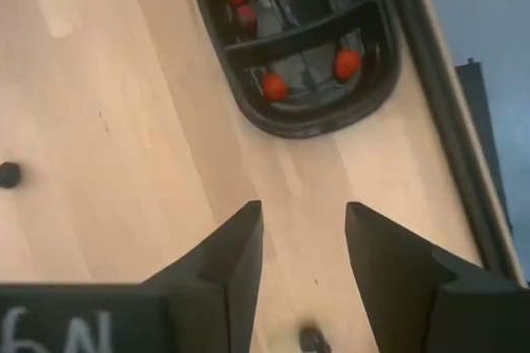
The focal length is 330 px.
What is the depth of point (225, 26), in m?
0.300
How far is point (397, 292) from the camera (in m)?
0.069
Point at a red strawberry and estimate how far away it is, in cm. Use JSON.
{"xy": [273, 85], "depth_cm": 30.7}
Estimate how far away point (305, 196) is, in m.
0.330
